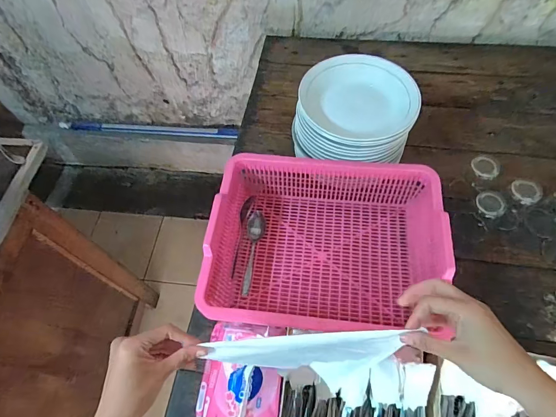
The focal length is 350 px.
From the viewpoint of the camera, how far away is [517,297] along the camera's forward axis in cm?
64.3

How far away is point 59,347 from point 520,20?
57.23 inches

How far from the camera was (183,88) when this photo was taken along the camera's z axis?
134.9 centimetres

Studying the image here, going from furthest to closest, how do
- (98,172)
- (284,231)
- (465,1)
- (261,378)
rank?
(98,172)
(465,1)
(284,231)
(261,378)

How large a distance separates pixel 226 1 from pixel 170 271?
3.464ft

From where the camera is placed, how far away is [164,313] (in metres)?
1.354

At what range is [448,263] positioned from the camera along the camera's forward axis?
53.1 cm

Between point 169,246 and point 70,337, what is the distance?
0.647 metres

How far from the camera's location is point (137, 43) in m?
1.193

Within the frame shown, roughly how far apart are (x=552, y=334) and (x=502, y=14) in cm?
80.5

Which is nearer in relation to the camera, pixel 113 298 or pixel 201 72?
pixel 113 298

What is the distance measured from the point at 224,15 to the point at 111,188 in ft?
3.381

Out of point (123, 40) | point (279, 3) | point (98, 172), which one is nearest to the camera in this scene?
point (279, 3)

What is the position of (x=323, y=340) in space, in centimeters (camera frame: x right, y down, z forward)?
(4.8, 13.9, 37.0)

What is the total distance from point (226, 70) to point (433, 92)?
712 mm

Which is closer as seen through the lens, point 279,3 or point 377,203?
point 377,203

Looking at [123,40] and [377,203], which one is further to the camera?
[123,40]

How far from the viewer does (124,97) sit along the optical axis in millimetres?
1444

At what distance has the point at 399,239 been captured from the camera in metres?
0.684

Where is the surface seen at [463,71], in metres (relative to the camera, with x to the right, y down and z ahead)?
(0.493, -0.363, 0.931)

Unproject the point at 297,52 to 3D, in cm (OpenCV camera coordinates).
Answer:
(5.4, -44.1, 98.7)

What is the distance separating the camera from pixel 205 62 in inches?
48.66

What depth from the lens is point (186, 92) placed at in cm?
136.3
